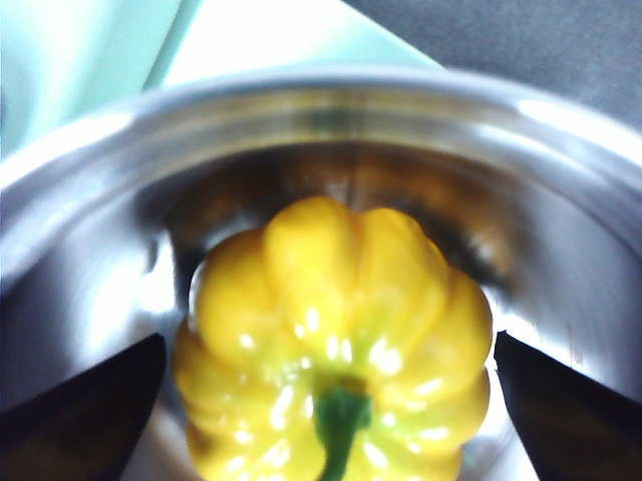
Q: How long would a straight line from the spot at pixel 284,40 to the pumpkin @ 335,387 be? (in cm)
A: 13.6
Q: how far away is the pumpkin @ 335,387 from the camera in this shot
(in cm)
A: 9.6
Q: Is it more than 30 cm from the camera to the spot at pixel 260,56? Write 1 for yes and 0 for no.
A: 0
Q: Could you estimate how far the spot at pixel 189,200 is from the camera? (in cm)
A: 15.2
